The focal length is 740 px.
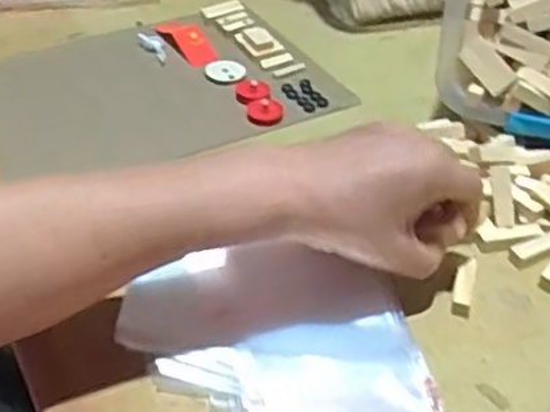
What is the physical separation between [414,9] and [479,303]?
36.4 cm

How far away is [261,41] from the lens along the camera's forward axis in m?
0.653

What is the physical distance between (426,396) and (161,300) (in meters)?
0.153

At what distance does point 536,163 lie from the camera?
0.505 m

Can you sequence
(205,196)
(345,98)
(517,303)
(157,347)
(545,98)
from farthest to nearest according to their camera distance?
1. (345,98)
2. (545,98)
3. (517,303)
4. (157,347)
5. (205,196)

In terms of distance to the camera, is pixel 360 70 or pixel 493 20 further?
pixel 360 70

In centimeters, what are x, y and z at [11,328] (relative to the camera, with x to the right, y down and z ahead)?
(-12.4, 5.7, 34.5)

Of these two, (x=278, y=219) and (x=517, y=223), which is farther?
(x=517, y=223)

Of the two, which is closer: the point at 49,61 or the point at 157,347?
the point at 157,347

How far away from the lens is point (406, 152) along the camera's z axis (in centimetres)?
39.0

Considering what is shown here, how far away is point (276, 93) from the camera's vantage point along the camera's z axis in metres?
0.604

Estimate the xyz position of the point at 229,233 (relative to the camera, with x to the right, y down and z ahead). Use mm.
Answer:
(-22, 13, 362)

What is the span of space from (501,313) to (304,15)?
1.290 feet

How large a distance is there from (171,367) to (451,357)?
0.497 feet

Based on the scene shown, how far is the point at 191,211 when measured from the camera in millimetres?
353

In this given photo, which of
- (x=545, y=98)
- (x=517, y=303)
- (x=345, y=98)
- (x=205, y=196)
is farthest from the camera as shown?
(x=345, y=98)

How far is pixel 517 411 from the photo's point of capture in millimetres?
386

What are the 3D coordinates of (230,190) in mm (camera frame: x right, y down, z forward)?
(-21, -7, 358)

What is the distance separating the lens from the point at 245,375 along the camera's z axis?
1.279 feet

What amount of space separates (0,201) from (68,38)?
15.62 inches

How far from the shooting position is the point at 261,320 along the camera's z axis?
0.419 metres

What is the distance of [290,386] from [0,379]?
2.722 ft

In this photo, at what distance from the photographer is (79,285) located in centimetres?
34.2
